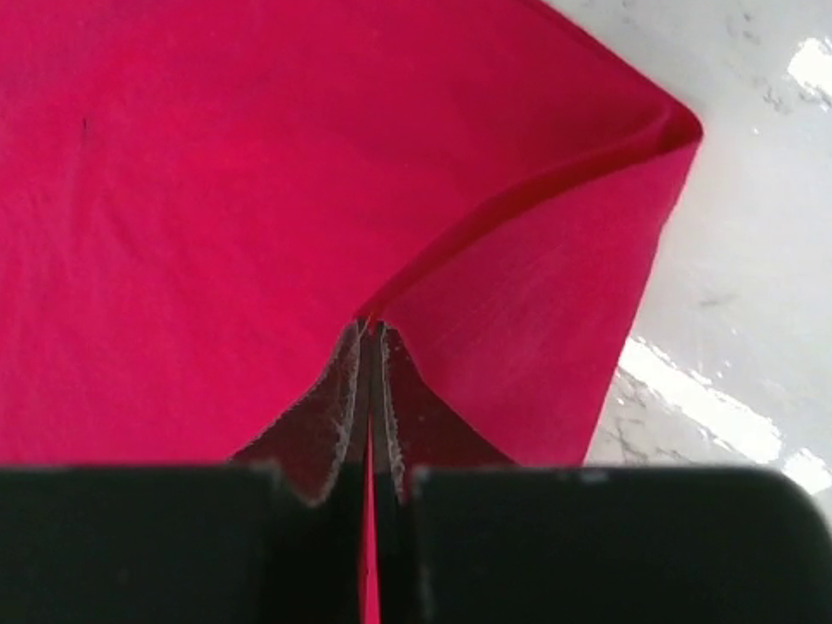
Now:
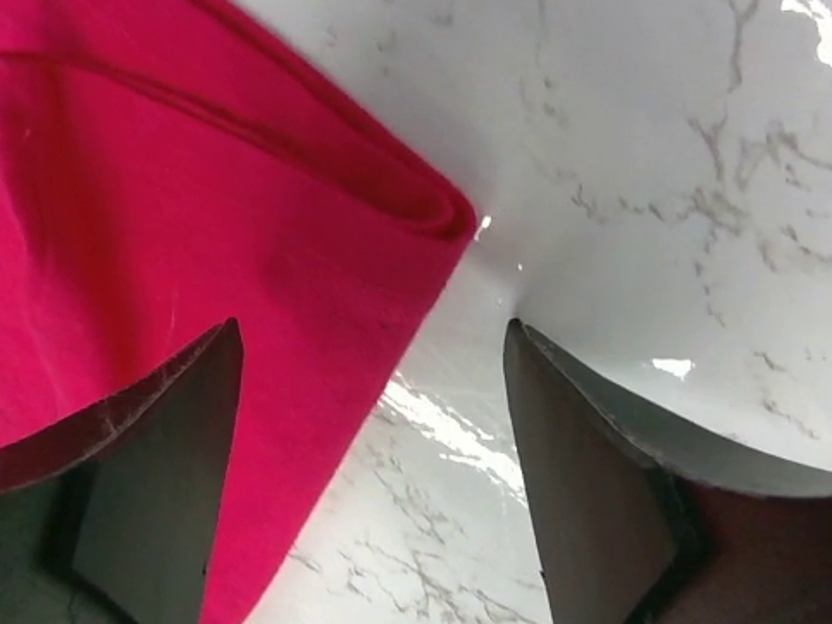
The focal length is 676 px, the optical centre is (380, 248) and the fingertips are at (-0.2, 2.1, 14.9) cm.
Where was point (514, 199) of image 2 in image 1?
[722, 102]
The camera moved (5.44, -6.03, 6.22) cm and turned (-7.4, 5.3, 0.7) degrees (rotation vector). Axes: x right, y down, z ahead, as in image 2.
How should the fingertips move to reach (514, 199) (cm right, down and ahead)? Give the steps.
In image 1: (722, 102)
Lens distortion: small
With the camera's turn undone = (722, 102) rotated by (7.4, -5.3, -0.7) degrees = (655, 12)
Parallax in y = 12 - 199 = -187 px
Pixels from centre = 12 - 248 = -236 px
Depth = (focal length × move down - pixels from centre × move ahead) / parallax = (676 × (-6.03) - (-236) × 6.22) / (-187) = (-4076.28 - (-1467.92)) / (-187) = -2608.36 / (-187) = 13.9 cm
Right of the camera = (x - centre x) × depth / focal length = (514 - 380) × 13.9 / 676 = 2.8 cm
Down from the camera = (y - centre y) × depth / focal length = (199 - 248) × 13.9 / 676 = -1.0 cm
Offset = (right, down, depth) - fingertips = (2.8, -1.0, 13.9) - (-0.2, 2.1, 14.9) = (3.0, -3.1, -1.0) cm
Between the fingers? no
